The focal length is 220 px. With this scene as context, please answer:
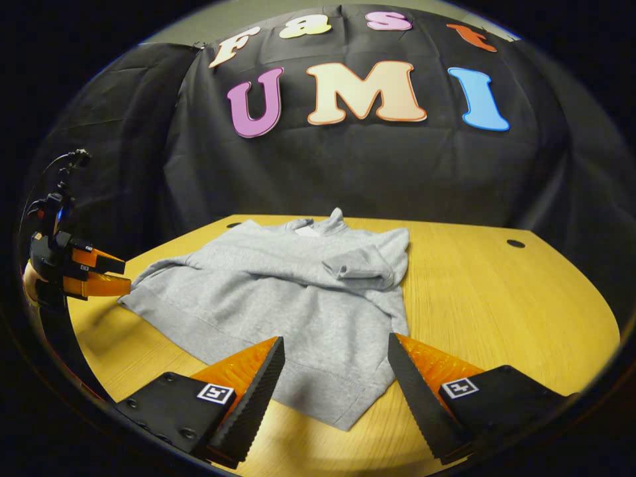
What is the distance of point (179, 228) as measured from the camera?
0.922 metres

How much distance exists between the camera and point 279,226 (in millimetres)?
557

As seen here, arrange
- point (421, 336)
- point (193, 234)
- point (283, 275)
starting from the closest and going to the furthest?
1. point (421, 336)
2. point (283, 275)
3. point (193, 234)

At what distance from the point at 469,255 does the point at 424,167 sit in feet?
1.128

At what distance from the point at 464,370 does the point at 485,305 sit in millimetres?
197

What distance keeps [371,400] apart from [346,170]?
65.2 centimetres

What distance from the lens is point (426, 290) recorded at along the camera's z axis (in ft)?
0.846

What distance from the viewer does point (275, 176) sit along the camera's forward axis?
2.396 ft

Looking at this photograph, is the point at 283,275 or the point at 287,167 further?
the point at 287,167

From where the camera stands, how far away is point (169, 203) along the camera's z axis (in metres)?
0.864

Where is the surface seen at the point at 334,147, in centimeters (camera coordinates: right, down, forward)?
(4.8, -32.8, 61.6)

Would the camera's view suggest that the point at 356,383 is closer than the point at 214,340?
Yes

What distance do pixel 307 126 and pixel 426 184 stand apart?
439mm

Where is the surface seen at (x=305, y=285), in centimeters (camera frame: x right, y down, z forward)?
(-1.8, 7.4, 28.7)

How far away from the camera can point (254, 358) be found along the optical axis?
0.347ft

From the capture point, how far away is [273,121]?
643 millimetres

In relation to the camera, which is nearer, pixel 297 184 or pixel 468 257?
pixel 468 257

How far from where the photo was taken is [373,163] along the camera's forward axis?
59.8 centimetres

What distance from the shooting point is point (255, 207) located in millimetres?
819

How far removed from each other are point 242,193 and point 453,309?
82.7 cm

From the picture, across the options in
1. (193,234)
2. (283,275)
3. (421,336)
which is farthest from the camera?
(193,234)

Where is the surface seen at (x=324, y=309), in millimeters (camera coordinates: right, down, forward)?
(6, 92, 231)

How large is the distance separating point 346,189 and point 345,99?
1.149 feet
